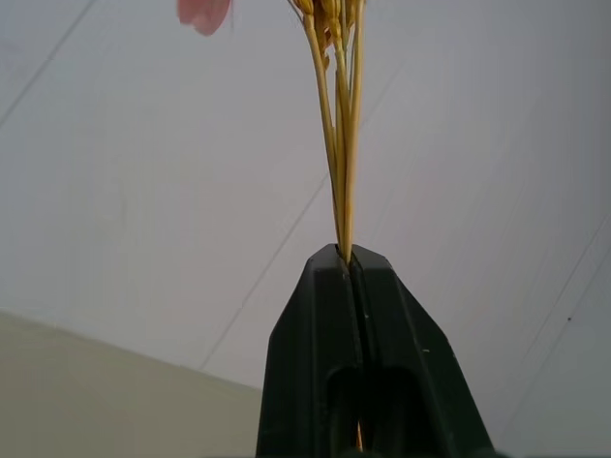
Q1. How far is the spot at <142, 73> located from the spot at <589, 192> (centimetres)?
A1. ~88.9 cm

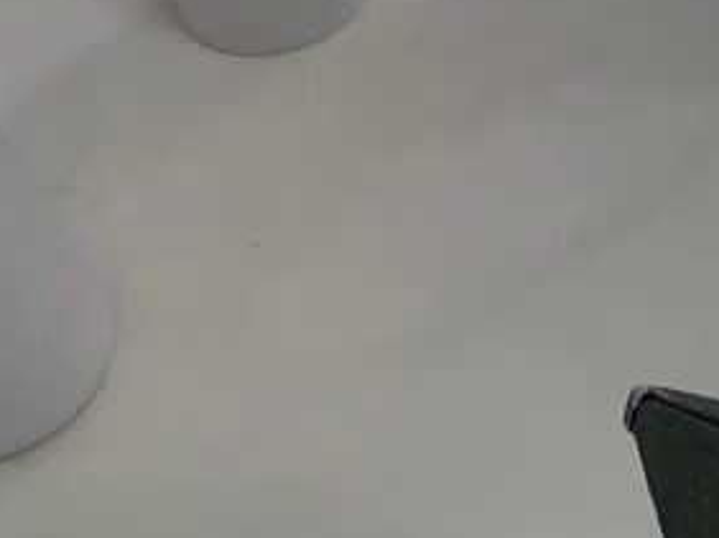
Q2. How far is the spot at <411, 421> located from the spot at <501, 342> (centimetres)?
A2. ~3.5 cm

